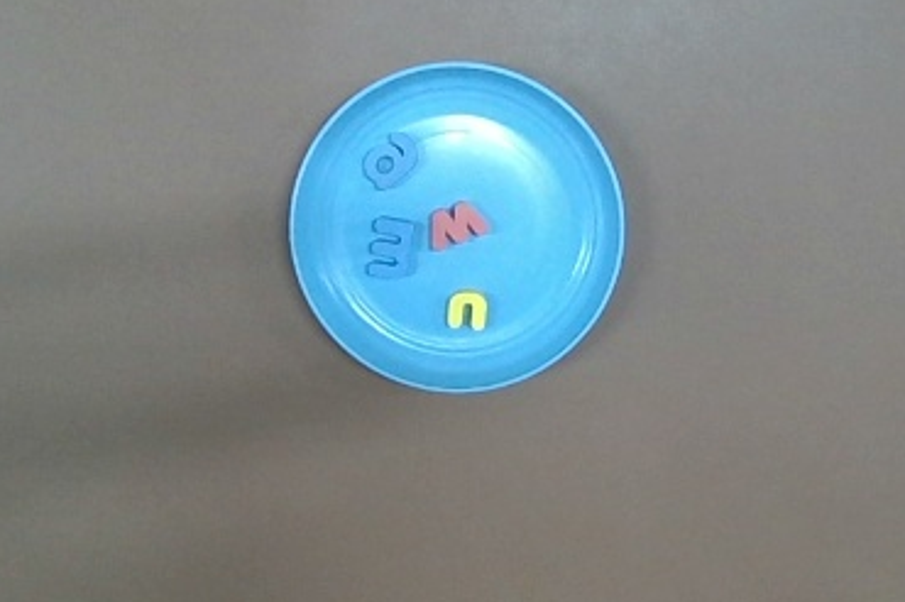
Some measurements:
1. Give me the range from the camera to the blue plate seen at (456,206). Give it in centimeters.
Around 57.3 cm
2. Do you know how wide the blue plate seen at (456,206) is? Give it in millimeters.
Around 197 mm
